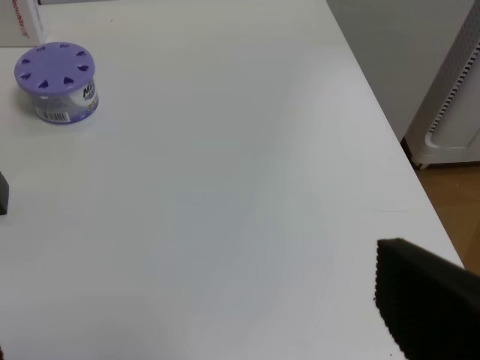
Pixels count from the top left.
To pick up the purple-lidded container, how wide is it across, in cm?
~6.4 cm
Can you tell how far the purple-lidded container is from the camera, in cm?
~44.5 cm
